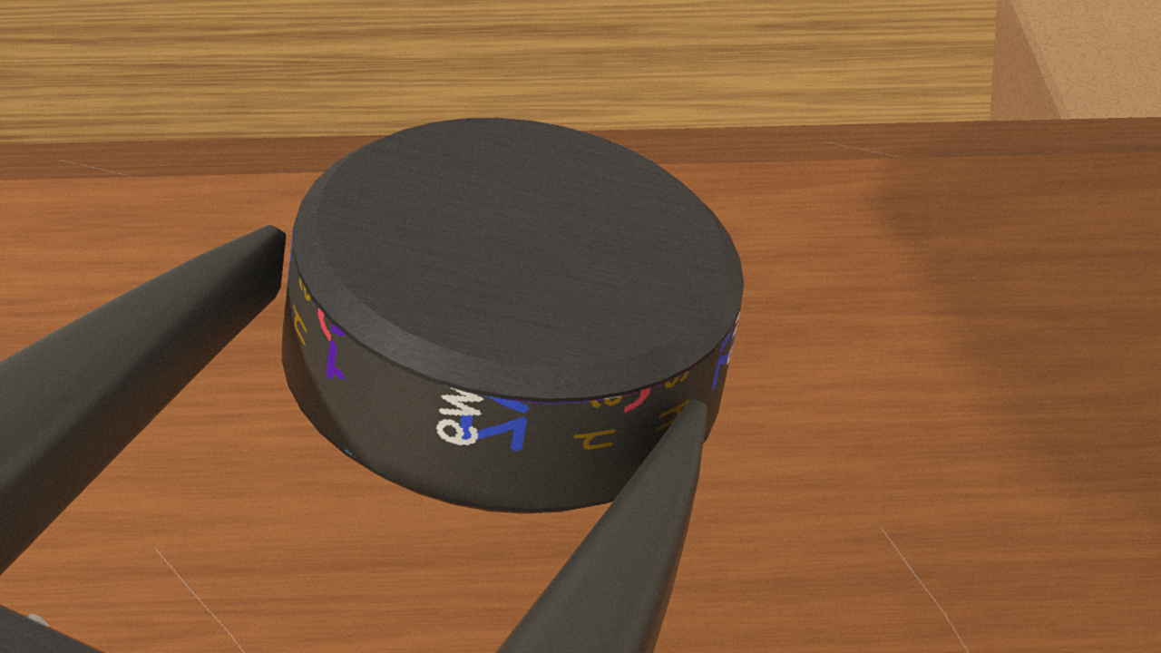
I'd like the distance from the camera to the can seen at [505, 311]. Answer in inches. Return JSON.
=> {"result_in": 22.7}
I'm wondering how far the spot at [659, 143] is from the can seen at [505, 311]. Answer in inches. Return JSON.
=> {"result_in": 7.4}
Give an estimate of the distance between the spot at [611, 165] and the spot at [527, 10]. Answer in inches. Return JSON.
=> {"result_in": 120.2}
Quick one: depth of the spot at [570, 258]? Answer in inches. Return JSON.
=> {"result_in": 23.3}
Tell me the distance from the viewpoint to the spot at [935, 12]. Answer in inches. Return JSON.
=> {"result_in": 143.4}
